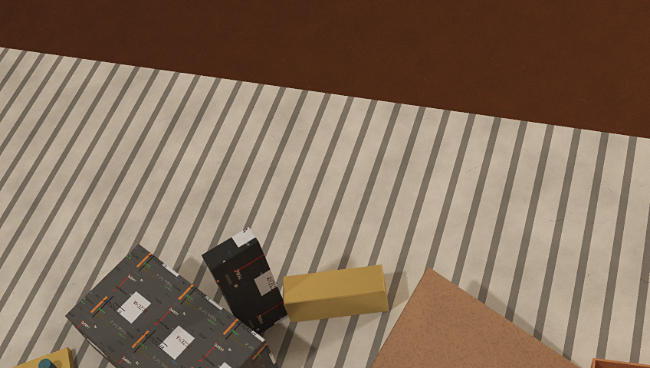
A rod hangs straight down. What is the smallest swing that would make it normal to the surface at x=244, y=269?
Around 90°
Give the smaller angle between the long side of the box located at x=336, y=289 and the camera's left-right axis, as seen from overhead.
Around 3°
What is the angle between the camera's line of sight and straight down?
Around 36°
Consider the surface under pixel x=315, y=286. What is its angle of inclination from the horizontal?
Around 0°
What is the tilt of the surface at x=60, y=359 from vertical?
Around 90°
